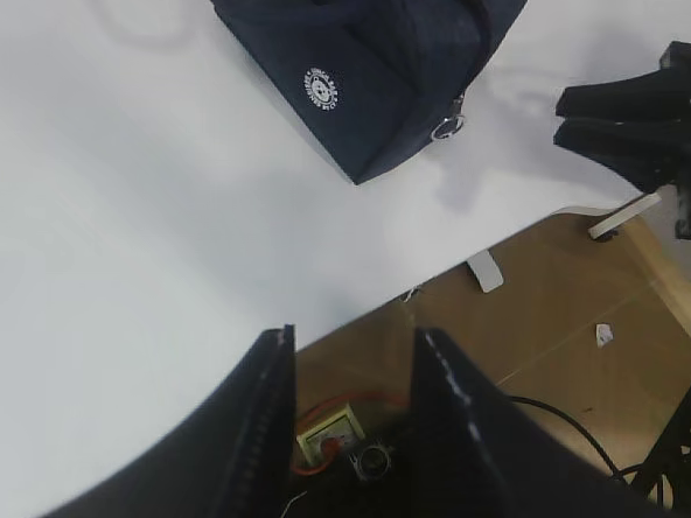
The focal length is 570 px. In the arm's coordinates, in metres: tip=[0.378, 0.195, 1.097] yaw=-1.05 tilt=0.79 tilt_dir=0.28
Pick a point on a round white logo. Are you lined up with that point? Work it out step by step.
Round white logo: pixel (320, 88)
Spot straight below the gripper: (245, 433)
Gap right in the picture ≈ 0.034 m
Gap up in the picture ≈ 0.248 m
Picture right, in the arm's axes = (cos(yaw), sin(yaw)) = (cos(-1.05), sin(-1.05)) = (0.498, -0.867)
Picture up, in the arm's axes = (-sin(yaw), cos(yaw)) = (0.867, 0.498)
Move = gap right × picture right + gap up × picture up = 0.034 × (0.498, -0.867) + 0.248 × (0.867, 0.498) = (0.232, 0.094) m
Goal = tip + move = (0.378, 0.195) + (0.232, 0.094) = (0.610, 0.289) m
Distance to move = √(0.232² + 0.094²) = 0.250 m
Lined up (within 0.02 m)? 0.250 ≥ 0.02, so no
